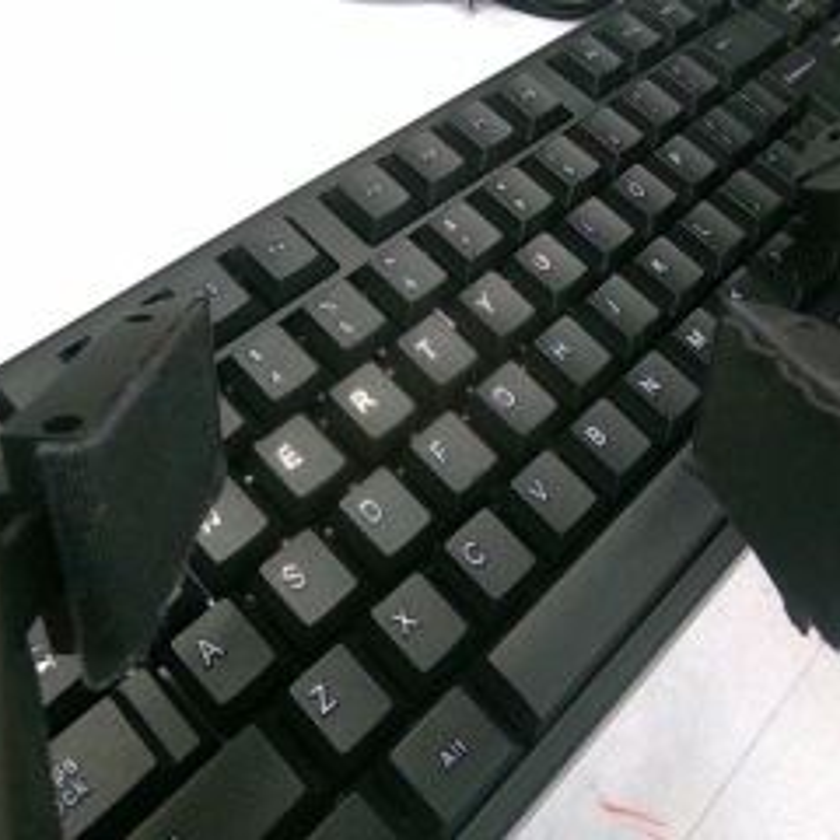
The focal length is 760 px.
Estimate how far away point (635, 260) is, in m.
0.182
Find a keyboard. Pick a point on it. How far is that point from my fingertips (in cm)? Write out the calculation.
Where the fingertips would meet: pixel (443, 387), depth ≈ 10.8 cm
Keyboard: pixel (467, 544), depth ≈ 14.3 cm
Forward = object depth − fingertip depth = 14.3 − 10.8 = 3.5 cm
Right of the fingertips ≈ 0.6 cm
Down from the fingertips ≈ 2.8 cm
Straight-line distance = √(forward² + right² + down²) = √(3.5² + 0.6² + 2.8²) = 4.5 cm
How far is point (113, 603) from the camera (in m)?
0.080
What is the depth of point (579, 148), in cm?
19.6
